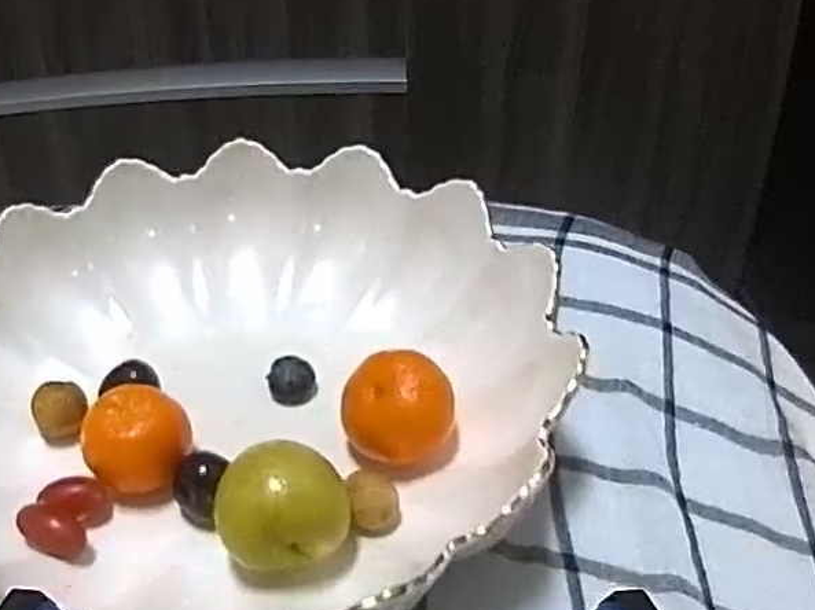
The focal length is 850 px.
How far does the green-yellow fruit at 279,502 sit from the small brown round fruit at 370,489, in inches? Straight line: 1.7 inches.
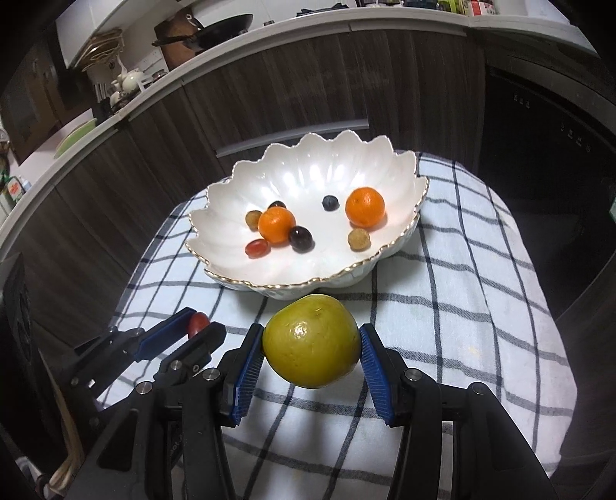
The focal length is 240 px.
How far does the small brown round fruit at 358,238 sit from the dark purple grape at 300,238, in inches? Straight line: 2.4 inches.
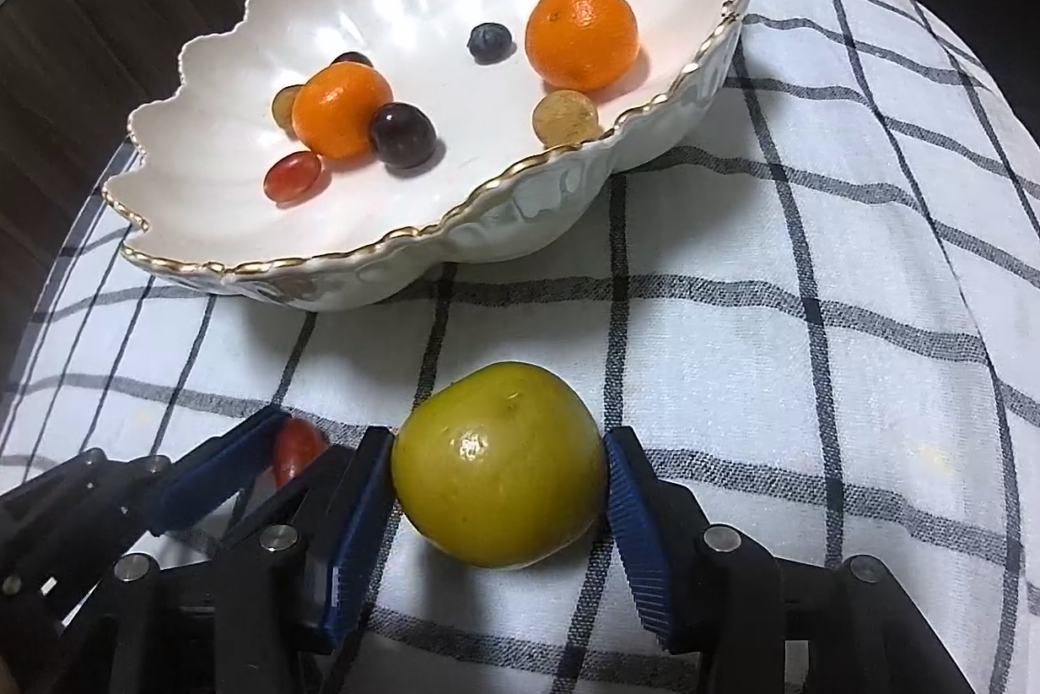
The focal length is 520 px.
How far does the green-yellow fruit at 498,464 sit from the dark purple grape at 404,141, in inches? Straight line: 5.3 inches.
